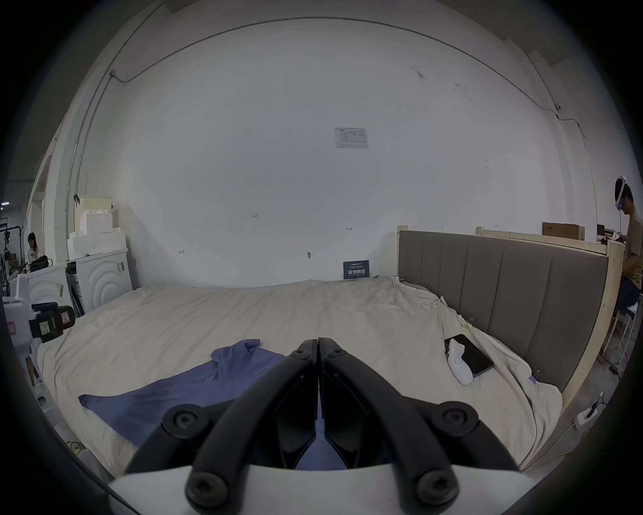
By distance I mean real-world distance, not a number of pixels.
range point (245, 156) to point (314, 161) = 47.1 cm.
range point (344, 375) to point (439, 228) = 146.9 cm.
range point (382, 254) to point (183, 251) = 144.8 cm.
point (344, 375)/point (439, 228) closer to camera = Point (344, 375).
estimated depth of point (245, 156) = 110.8 cm.
distance from camera to point (443, 214) = 121.5 cm.
